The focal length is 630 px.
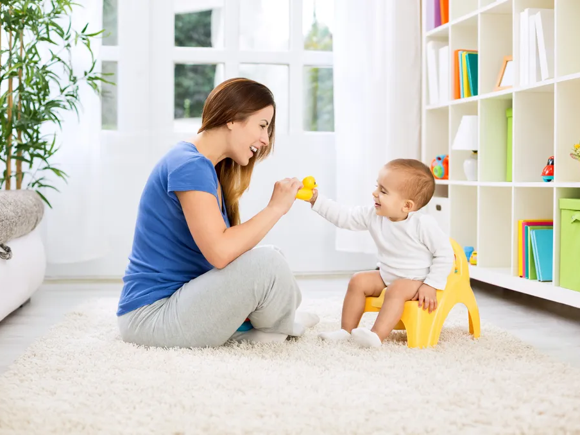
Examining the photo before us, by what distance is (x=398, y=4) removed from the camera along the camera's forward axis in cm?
329

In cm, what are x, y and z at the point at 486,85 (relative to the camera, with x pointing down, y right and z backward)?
(-58, 87, -277)

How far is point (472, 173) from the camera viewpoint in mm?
2831

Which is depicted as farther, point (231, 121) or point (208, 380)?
point (231, 121)

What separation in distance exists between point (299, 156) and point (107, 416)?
7.71 ft

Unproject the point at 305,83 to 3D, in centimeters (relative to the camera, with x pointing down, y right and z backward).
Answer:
(-73, 8, -344)

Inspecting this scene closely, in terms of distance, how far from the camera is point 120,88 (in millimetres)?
3235

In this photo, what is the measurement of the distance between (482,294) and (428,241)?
119 centimetres

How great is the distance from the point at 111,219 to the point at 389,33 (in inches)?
68.4

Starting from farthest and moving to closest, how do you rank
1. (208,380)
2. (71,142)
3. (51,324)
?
(71,142)
(51,324)
(208,380)

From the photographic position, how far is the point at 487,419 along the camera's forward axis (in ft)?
3.88

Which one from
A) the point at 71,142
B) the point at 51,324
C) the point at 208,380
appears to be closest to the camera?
the point at 208,380

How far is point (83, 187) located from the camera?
3121 millimetres

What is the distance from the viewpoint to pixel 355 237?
328 centimetres

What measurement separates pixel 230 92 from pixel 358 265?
1.93 metres

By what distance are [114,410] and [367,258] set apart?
92.7 inches

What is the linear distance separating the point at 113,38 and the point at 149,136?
0.53 metres

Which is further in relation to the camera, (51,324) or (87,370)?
(51,324)

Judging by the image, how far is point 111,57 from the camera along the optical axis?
323cm

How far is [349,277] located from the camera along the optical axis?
3.39m

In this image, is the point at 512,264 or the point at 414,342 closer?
the point at 414,342

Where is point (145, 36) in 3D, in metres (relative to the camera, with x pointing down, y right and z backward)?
(-0.93, -0.74, -3.25)

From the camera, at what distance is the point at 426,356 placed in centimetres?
163
